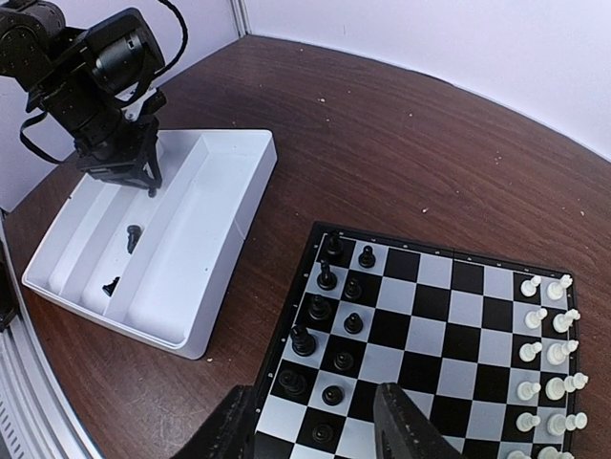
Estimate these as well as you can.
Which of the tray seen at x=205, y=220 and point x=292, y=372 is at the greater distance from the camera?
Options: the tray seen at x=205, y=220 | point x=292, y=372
the tray seen at x=205, y=220
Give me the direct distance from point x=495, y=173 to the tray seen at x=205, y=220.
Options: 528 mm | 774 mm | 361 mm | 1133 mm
361 mm
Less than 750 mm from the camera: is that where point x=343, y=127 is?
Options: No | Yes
Yes
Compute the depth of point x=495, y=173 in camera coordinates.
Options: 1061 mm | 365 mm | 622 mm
365 mm
